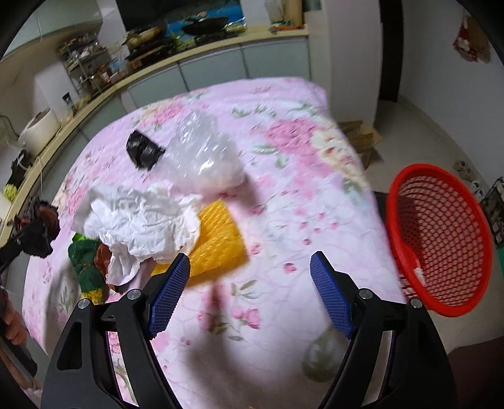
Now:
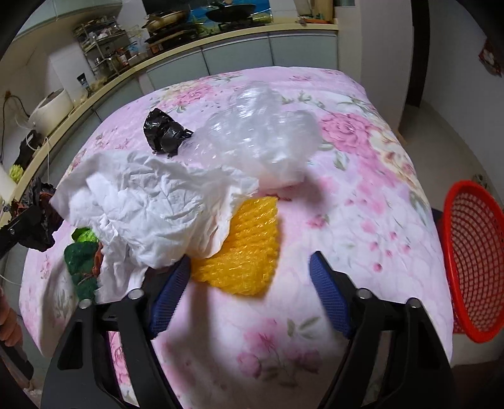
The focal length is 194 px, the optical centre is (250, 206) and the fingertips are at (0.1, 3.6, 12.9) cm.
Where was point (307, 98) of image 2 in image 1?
[262, 108]
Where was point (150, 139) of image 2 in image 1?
[132, 156]
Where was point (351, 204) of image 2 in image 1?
[285, 194]
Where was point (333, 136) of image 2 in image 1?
[278, 141]
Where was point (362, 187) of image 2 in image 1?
[296, 180]
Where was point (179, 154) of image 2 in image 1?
[153, 172]
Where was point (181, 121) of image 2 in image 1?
[158, 139]
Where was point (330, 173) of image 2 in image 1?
[269, 172]
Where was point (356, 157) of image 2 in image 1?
[295, 156]
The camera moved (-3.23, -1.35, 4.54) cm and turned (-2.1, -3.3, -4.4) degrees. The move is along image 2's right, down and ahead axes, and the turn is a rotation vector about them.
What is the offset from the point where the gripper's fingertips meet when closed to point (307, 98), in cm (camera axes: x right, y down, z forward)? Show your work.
In image 1: (262, 108)
Lens distortion: too large to triangulate
Depth: about 23.9 cm
Right of the camera: about 8.3 cm
Down from the camera: about -15.6 cm
From the fingertips = (right, down, depth) - fingertips = (8.3, -15.6, 23.9) - (0.1, 3.6, 12.9) = (8.2, -19.2, 11.0) cm
Is that point where the fingertips would close? no
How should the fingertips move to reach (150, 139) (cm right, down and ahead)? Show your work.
In image 1: (132, 156)
Lens distortion: too large to triangulate
Depth: about 20.8 cm
Right of the camera: about -12.4 cm
Down from the camera: about -8.4 cm
From the fingertips = (right, down, depth) - fingertips = (-12.4, -8.4, 20.8) - (0.1, 3.6, 12.9) = (-12.5, -12.0, 7.9) cm
Is that point where the fingertips would close? no
